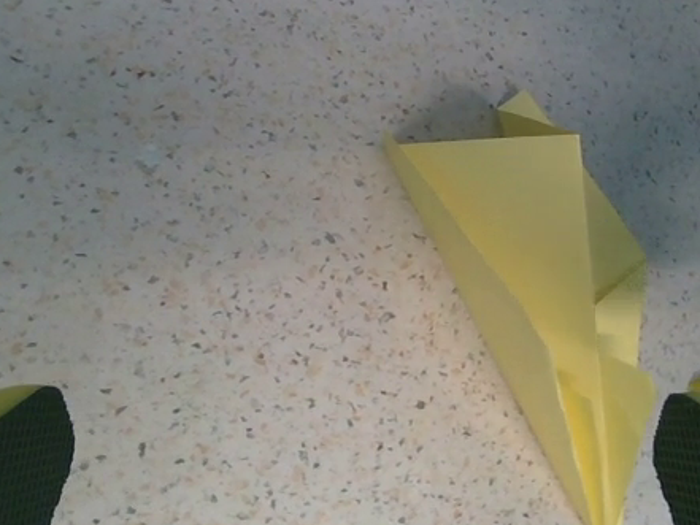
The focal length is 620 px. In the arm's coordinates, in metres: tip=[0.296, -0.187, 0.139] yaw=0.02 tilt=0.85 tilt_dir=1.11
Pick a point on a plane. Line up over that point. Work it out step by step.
Plane: at (545, 291)
Spot straight below the gripper: (182, 382)
Error right in the image ≈ 0.127 m
Error up in the image ≈ 0.033 m
Image right, in the arm's axes = (cos(yaw), sin(yaw)) = (cos(0.02), sin(0.02)) = (1.000, 0.020)
Image up, in the arm's axes = (-sin(yaw), cos(yaw)) = (-0.020, 1.000)
Move = error right * image right + error up * image up = 0.127 * (1.000, 0.020) + 0.033 * (-0.020, 1.000) = (0.126, 0.036) m
New position = tip + move = (0.296, -0.187) + (0.126, 0.036) = (0.422, -0.151) m
Distance to move = sqrt(0.126^2 + 0.036^2) = 0.131 m
Lined up before the move (within 0.02 m)? 0.131 >= 0.02, so no
